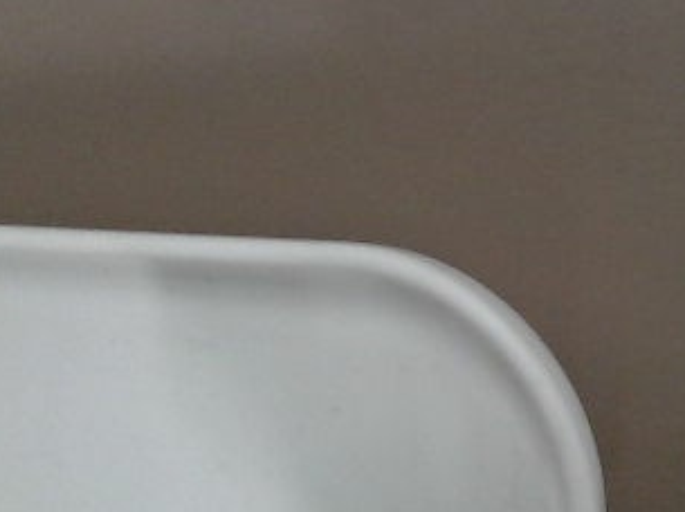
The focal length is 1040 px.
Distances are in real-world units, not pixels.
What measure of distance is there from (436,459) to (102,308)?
6.2 centimetres

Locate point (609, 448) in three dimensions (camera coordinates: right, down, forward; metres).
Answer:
(0.049, 0.035, 0.185)

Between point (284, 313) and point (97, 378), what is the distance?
3.5 centimetres

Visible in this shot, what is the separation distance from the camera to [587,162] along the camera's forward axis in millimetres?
176

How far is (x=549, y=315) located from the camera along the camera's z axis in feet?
0.61

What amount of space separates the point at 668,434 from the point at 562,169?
0.05 meters

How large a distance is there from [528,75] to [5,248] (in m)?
0.09

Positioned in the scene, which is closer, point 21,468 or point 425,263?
point 425,263

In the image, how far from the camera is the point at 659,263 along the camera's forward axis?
0.17 metres

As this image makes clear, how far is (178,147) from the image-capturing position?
211 millimetres

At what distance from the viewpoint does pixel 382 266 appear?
0.529 feet

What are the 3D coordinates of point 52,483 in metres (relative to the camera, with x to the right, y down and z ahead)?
(-0.049, 0.039, 0.184)

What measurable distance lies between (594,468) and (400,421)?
1.23 inches

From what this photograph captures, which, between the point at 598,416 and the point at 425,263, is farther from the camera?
the point at 598,416

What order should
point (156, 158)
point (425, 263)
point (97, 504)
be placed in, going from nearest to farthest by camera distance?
point (425, 263) < point (97, 504) < point (156, 158)

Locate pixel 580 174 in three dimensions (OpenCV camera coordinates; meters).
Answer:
(0.041, -0.014, 0.177)

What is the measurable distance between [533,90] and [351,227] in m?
0.04

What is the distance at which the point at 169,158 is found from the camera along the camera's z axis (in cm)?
21.2

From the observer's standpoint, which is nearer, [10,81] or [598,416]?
[598,416]

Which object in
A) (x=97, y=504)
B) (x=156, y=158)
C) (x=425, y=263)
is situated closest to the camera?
(x=425, y=263)

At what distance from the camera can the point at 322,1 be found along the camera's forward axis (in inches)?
7.52

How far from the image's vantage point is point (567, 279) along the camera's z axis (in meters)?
0.18

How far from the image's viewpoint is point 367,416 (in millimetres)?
163
